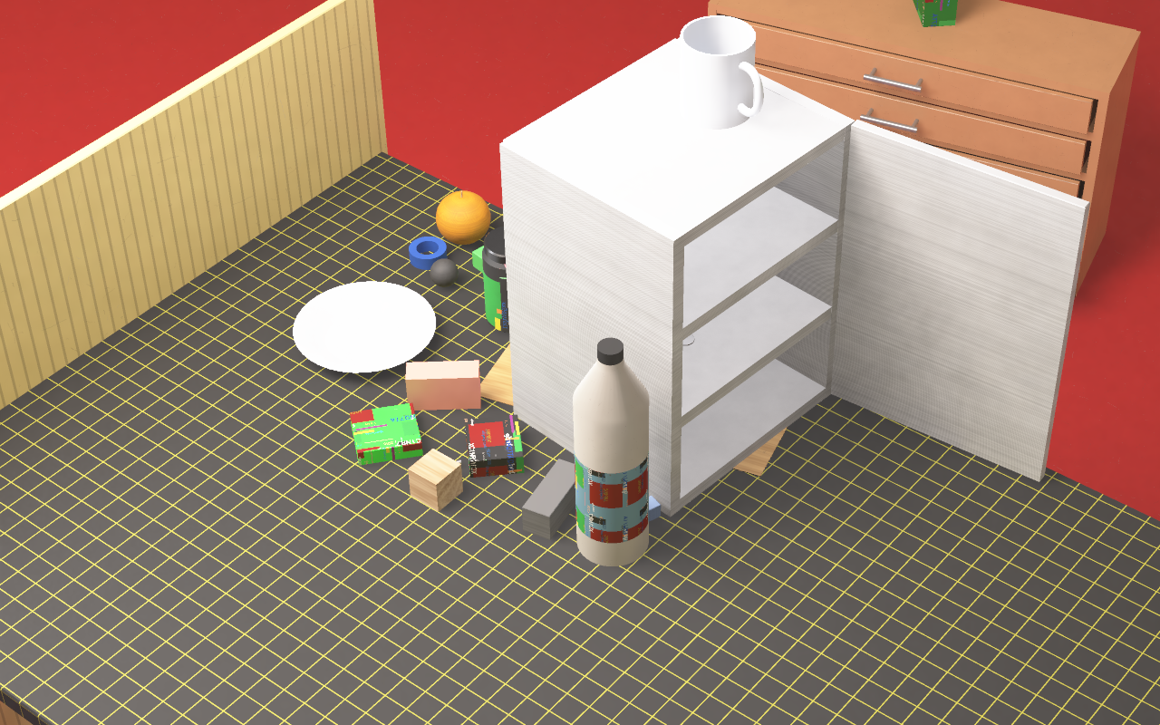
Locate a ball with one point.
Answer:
(444,273)

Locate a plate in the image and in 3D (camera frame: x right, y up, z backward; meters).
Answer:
(364, 326), at (-0.294, 0.049, -2.935)

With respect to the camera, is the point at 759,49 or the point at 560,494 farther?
the point at 759,49

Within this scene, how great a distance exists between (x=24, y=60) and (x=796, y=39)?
1.809 metres

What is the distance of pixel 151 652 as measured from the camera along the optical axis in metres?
2.497

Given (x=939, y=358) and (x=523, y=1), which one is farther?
(x=523, y=1)

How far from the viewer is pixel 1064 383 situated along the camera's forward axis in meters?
3.862

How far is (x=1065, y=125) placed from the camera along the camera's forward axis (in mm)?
3814

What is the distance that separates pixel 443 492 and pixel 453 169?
1832mm

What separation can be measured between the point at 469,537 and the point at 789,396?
0.470 meters

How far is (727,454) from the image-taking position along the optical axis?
270.8 centimetres

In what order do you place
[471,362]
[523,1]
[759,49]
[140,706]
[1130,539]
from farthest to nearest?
1. [523,1]
2. [759,49]
3. [471,362]
4. [1130,539]
5. [140,706]

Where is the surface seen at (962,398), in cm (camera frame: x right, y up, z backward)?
(47.8, -4.5, -267.8)

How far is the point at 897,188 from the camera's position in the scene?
255.0 cm

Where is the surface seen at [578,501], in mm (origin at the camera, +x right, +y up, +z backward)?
(-2, -165, -2553)

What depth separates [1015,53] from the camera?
3853 mm

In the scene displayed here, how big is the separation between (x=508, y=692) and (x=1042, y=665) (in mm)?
611

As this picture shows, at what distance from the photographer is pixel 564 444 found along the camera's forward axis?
274.5 centimetres

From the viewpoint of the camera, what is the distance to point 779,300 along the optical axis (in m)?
2.723
